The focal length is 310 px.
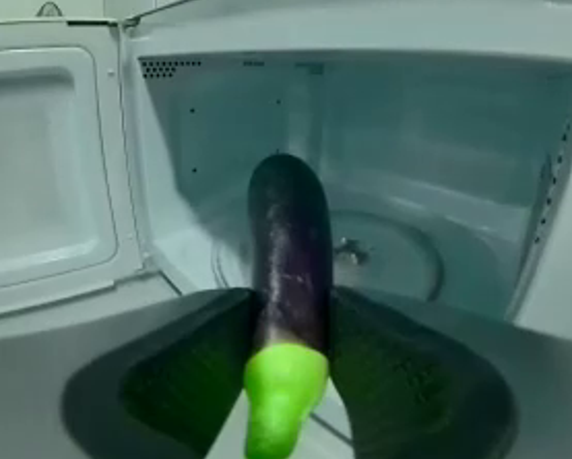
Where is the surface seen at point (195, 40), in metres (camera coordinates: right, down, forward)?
(-0.054, -0.106, 0.153)

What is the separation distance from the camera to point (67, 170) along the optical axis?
0.768ft

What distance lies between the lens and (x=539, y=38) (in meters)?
0.05

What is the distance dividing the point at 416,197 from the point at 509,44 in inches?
13.10

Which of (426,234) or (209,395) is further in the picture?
(426,234)

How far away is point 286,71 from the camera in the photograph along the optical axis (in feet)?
1.14

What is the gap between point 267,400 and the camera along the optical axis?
0.11 m

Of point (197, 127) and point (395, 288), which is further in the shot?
point (197, 127)

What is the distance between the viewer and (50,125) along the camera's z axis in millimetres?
210

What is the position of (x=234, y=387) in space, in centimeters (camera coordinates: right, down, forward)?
(-1.8, 5.8, 11.4)

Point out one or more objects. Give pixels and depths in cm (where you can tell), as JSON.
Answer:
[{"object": "eggplant", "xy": [290, 251], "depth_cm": 12.9}, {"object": "glass turntable", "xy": [411, 263]}]

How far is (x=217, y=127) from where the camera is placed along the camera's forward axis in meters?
0.32

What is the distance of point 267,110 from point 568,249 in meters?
0.34

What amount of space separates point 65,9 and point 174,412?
297.2 centimetres

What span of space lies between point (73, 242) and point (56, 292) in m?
0.05

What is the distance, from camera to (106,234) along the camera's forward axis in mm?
274

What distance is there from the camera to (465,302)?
0.787ft

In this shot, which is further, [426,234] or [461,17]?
[426,234]
